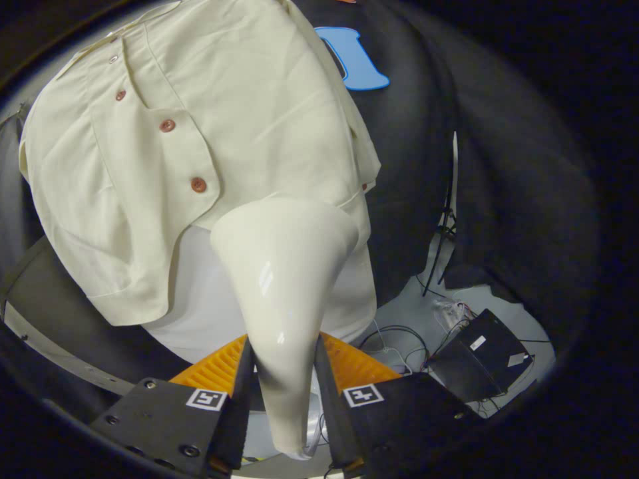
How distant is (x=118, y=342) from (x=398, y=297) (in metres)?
1.14

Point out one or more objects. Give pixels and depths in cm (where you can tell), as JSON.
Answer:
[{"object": "black box", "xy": [481, 359]}, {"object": "light grey floor", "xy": [454, 296], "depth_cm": 95.0}]

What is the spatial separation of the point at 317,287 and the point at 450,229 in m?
1.08

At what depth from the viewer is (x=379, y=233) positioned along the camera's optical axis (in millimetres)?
685

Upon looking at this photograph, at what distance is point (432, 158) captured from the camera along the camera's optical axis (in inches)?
22.60

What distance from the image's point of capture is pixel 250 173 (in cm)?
18.5

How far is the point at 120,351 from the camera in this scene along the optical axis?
0.18m

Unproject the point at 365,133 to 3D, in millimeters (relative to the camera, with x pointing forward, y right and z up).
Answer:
(271, 71, 171)

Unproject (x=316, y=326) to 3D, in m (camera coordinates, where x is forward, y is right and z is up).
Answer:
(0.123, 0.000, -0.060)

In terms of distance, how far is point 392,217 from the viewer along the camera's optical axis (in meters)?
0.66

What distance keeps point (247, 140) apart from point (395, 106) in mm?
504

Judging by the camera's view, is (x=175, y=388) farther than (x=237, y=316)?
No

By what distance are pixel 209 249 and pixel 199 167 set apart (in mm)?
93

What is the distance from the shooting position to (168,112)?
13.1 centimetres

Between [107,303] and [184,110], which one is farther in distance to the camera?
[107,303]

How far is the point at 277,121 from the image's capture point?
0.564 feet

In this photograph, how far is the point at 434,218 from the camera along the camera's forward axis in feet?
2.56

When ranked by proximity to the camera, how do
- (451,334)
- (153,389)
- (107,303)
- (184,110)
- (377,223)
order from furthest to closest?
1. (451,334)
2. (377,223)
3. (107,303)
4. (184,110)
5. (153,389)
